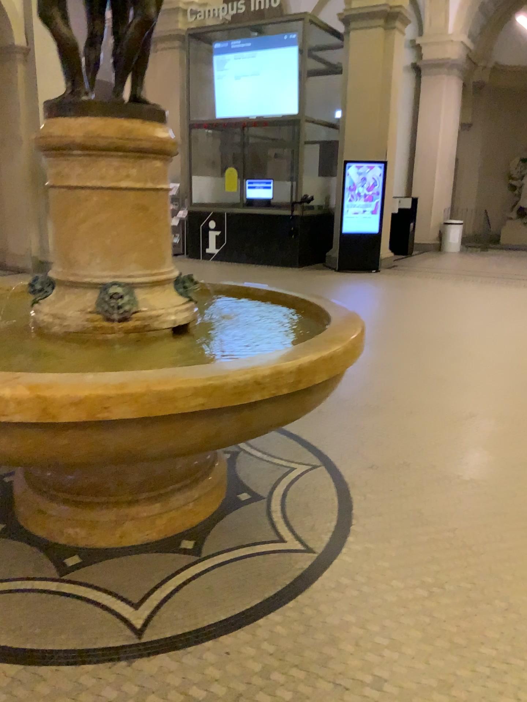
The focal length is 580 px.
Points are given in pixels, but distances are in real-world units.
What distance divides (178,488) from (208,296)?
0.83 meters

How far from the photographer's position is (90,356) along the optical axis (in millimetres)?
2037

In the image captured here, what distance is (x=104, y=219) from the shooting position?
2.06m

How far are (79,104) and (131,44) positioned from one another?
28 cm

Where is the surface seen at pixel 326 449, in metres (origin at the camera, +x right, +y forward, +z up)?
(0.32, 2.93, -0.54)

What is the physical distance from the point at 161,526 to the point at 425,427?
1681 millimetres

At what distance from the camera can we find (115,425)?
1.48 metres

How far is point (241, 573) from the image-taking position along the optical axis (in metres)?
1.96

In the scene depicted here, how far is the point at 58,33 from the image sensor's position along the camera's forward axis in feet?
6.48

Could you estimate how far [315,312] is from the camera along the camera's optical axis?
2.56 m

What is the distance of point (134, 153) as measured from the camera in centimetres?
200

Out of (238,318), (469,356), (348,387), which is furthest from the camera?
(469,356)

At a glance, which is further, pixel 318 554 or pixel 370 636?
pixel 318 554

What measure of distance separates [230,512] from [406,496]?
0.76 m

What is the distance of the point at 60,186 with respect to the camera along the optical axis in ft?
6.77

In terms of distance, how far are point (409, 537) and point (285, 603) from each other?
617 mm

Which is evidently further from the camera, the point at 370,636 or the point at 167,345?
the point at 167,345

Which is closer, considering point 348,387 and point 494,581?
point 494,581

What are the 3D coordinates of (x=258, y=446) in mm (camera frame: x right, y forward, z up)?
(-22, 2920, -521)

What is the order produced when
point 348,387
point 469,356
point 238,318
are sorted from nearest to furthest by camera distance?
1. point 238,318
2. point 348,387
3. point 469,356

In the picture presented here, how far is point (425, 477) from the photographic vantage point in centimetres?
267

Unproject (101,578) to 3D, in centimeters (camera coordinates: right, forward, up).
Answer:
(-53, 191, -78)

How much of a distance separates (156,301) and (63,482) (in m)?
0.76
